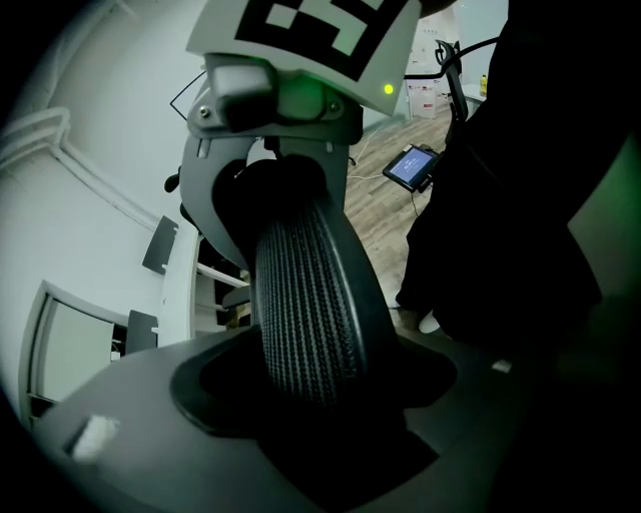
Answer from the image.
The camera is separated from the spot at pixel (209, 320) by 1.39 m.
Weighing the spot at pixel (214, 291) against the spot at pixel (368, 224) for camera distance, the nearer is the spot at pixel (368, 224).
Of the spot at pixel (371, 139) and the spot at pixel (374, 223), the one farther from the camera is the spot at pixel (371, 139).
The distance of the spot at pixel (371, 139) from the spot at pixel (368, 224) is about 1.46 m.
Going straight from the spot at pixel (188, 237) to the spot at pixel (388, 230) covers 1.76 m.
